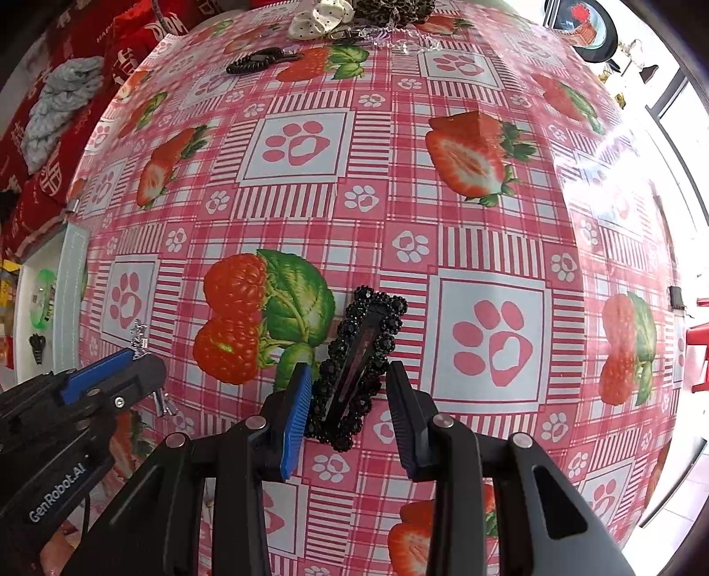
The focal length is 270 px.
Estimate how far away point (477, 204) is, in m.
0.139
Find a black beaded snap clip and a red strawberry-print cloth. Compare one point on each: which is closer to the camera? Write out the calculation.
Black beaded snap clip: at (345, 387), depth ≈ 11.9 cm
Red strawberry-print cloth: at (316, 174), depth ≈ 15.6 cm
Comparison: 11.9 < 15.6
Closer to the camera: black beaded snap clip
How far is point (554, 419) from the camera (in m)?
0.112
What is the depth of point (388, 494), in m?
0.119
